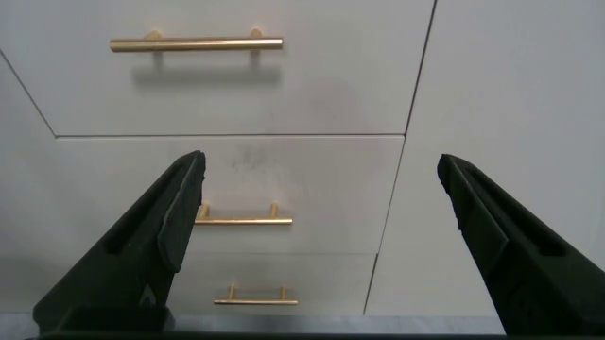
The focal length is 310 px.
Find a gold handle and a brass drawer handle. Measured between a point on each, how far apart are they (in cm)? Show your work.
Gold handle: pixel (255, 42), depth ≈ 27.4 cm
Brass drawer handle: pixel (204, 220), depth ≈ 44.4 cm
Difference in the image plane ≈ 21.1 cm
Depth difference = 44.4 - 27.4 = 17.0 cm
Straight-line distance = √(difference in the image plane² + depth difference²) = √(21.1² + 17.0²) = 27.1 cm
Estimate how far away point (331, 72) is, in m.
0.309
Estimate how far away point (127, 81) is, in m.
0.313
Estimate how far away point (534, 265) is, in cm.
7.3
